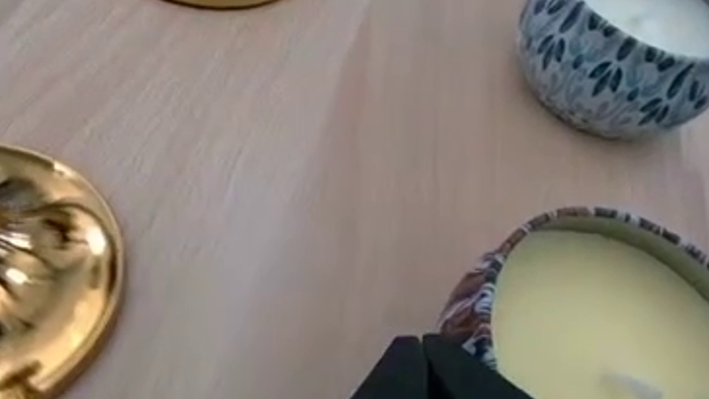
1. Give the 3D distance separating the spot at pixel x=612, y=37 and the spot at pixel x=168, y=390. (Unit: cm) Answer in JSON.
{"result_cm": 13.5}
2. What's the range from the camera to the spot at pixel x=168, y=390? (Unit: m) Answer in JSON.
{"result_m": 0.120}
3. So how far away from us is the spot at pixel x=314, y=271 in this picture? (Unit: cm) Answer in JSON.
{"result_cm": 14.3}
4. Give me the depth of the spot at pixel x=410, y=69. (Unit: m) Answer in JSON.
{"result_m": 0.192}
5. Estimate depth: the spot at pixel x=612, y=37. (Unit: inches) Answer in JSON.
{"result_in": 6.4}
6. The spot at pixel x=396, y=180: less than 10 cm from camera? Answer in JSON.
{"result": false}
